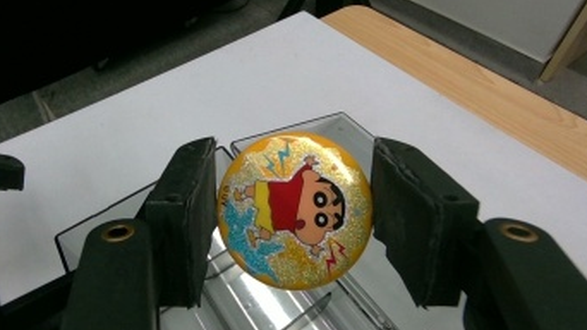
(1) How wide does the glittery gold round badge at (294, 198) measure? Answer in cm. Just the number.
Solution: 3.6
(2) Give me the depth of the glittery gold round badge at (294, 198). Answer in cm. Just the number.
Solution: 8.6
